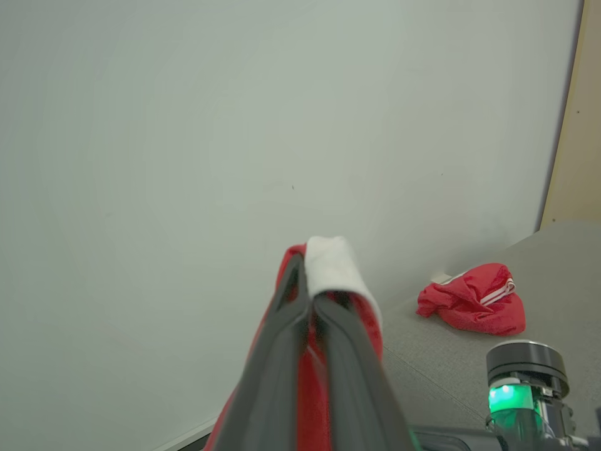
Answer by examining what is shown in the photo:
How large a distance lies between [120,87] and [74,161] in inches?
5.58

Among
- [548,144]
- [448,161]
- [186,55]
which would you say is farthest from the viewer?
[548,144]

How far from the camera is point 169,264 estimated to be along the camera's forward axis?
60.2 centimetres

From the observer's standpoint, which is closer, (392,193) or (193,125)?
(193,125)

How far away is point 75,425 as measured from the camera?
567mm

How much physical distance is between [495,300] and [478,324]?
0.233 ft

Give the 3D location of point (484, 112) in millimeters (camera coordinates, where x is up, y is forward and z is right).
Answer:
(397, 1066, 647)

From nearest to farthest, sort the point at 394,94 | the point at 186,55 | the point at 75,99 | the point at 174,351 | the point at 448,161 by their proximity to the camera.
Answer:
the point at 75,99 → the point at 186,55 → the point at 174,351 → the point at 394,94 → the point at 448,161

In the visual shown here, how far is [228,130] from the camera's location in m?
0.609

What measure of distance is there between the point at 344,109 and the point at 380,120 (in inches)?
5.13

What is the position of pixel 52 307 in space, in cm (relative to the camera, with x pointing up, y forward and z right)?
(-14.1, 51.0, -42.6)

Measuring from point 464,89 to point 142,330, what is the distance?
44.38 inches

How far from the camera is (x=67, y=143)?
0.476 metres

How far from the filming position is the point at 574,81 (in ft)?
4.032

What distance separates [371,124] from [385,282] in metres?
0.500

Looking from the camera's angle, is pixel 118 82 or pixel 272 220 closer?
pixel 118 82

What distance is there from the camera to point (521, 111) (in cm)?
120.0

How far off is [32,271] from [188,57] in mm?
445

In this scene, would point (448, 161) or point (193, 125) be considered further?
point (448, 161)

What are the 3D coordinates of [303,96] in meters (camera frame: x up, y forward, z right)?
(0.283, 0.682, 0.006)

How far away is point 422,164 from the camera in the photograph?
0.950 m

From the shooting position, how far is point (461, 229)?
117.2cm

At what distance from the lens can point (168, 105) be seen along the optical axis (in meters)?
0.543
